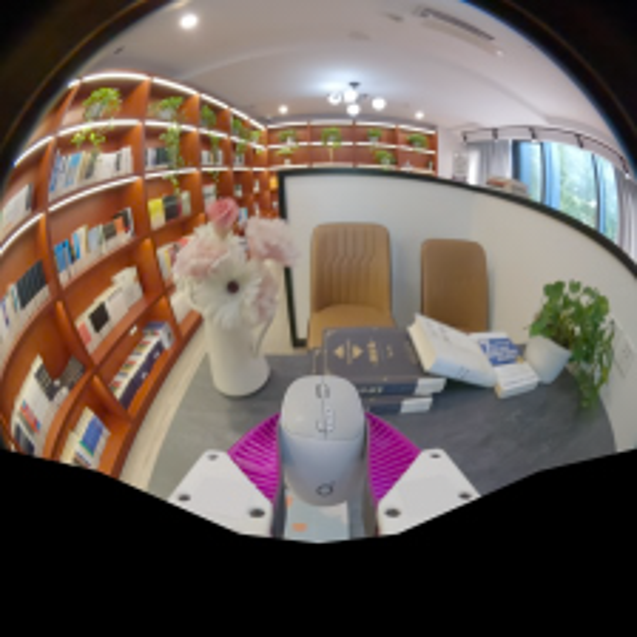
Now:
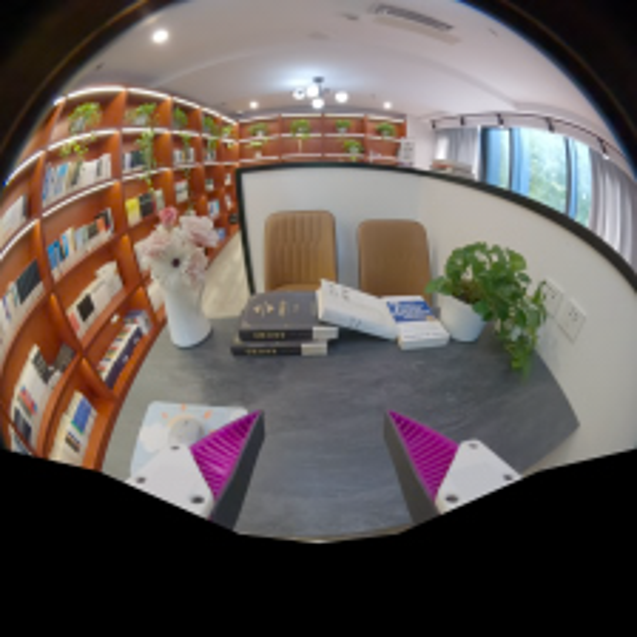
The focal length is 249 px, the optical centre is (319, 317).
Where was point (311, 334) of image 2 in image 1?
[414, 387]
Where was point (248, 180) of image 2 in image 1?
[292, 185]
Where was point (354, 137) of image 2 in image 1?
[385, 148]
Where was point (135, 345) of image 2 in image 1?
[154, 360]
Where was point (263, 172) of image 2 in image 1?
[308, 176]
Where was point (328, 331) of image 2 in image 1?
[433, 383]
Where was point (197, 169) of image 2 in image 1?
[226, 172]
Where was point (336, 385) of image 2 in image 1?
[446, 450]
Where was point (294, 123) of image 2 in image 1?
[324, 131]
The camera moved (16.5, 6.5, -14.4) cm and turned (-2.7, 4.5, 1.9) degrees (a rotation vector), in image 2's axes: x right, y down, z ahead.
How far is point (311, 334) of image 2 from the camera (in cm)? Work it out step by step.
Match in image 1: (414, 387)
Lens distortion: too large to triangulate
Estimated depth ≈ 58.6 cm
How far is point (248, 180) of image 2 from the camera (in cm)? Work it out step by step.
Match in image 1: (292, 185)
Lens distortion: too large to triangulate
Estimated depth ≈ 129.3 cm
